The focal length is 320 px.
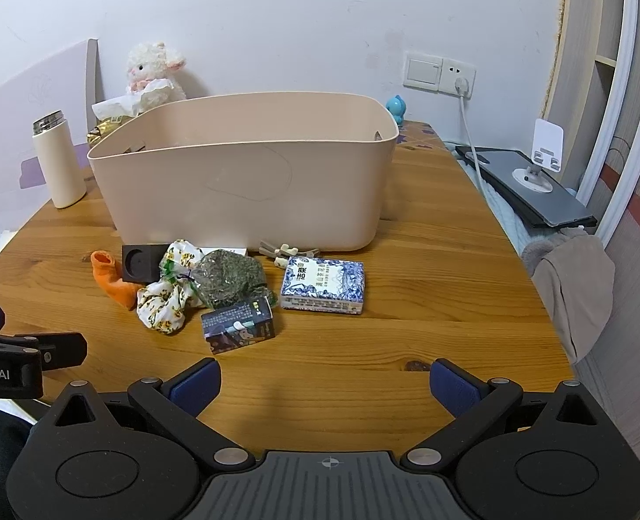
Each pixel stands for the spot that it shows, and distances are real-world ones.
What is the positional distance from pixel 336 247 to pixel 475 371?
16.1 cm

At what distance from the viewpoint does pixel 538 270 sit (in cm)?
44.5

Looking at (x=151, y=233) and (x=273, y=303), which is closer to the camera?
(x=273, y=303)

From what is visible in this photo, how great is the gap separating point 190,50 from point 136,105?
0.692 ft

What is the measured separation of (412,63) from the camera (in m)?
0.630

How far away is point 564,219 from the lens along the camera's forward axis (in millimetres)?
490

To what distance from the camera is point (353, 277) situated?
0.846 ft

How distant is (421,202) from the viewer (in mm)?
401

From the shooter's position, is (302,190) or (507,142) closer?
(302,190)

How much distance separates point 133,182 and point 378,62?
2.036ft

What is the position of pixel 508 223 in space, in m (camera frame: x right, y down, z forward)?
(0.340, -0.071, 0.521)

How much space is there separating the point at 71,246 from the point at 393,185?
0.435m

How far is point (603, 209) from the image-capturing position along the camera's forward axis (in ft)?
1.697

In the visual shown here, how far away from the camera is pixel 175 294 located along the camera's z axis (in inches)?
9.35

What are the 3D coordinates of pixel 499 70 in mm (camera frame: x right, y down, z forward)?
(426, -469, 609)

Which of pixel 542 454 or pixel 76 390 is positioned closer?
pixel 542 454

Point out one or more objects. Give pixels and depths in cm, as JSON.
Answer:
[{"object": "bin", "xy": [243, 184], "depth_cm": 24.9}, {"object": "blue-and-white box", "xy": [322, 285], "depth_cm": 25.0}, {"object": "dark box", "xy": [239, 325], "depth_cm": 21.8}]

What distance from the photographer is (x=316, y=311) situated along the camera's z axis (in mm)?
257
